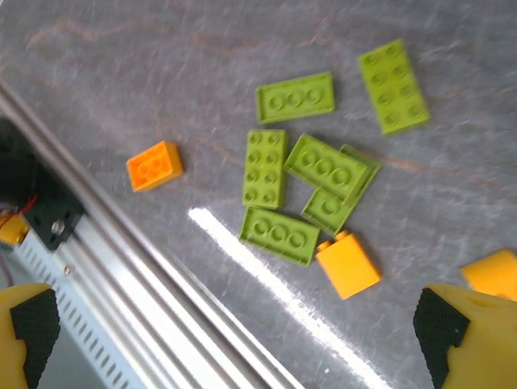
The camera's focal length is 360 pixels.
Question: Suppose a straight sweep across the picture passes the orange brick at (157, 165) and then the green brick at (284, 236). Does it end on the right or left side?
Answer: Right.

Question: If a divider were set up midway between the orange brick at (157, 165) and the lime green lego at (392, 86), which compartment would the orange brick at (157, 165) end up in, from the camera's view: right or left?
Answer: Left.

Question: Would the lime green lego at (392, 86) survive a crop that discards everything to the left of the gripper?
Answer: Yes.

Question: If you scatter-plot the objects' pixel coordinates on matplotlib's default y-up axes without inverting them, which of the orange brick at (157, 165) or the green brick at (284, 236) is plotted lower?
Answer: The orange brick.

